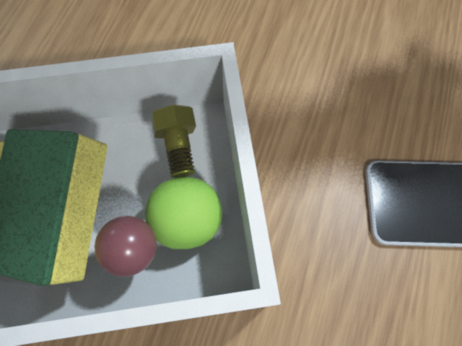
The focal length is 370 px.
[request] Estimate depth: the ball at (x=125, y=246). In millimetres, please.
[reply] 242
[request] Work out how far the bolt at (x=175, y=136) is from the ball at (x=125, y=246). In millimetres, please.
[reply] 88
[request] Camera-to-sponge at (x=48, y=204) range, in millimetres?
[reply] 238
[request] From this vantage point, how far off is the bolt at (x=175, y=136), in millimetres?
[reply] 276
[request] distance from the sponge at (x=48, y=204) to the surface at (x=71, y=125), in millimetres?
[reply] 133
